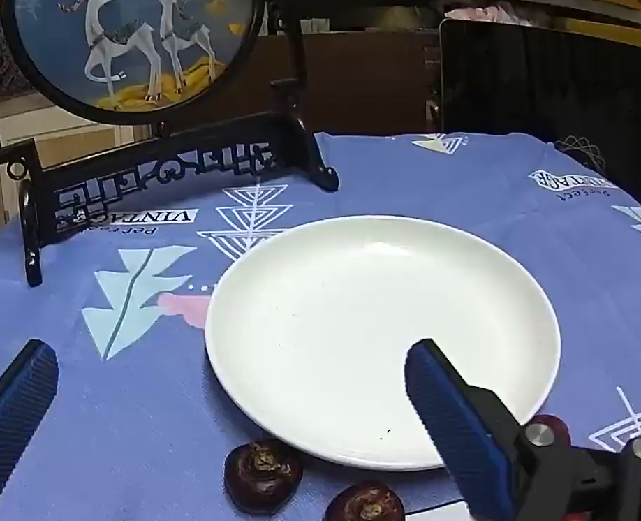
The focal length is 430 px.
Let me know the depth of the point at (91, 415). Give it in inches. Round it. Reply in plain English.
The distance from the camera to the point at (91, 415) is 10 in.
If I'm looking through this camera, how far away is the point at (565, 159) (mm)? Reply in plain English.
From the viewpoint of this photo, the point at (565, 159) is 610 mm away.
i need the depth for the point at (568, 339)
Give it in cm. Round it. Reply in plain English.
From the viewpoint of this photo, the point at (568, 339) is 30 cm away.
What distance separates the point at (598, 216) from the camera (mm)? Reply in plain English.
In this image, the depth of the point at (598, 216) is roughly 450 mm.
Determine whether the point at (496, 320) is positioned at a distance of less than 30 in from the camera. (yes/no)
Yes.
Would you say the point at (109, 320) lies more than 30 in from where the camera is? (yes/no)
No.
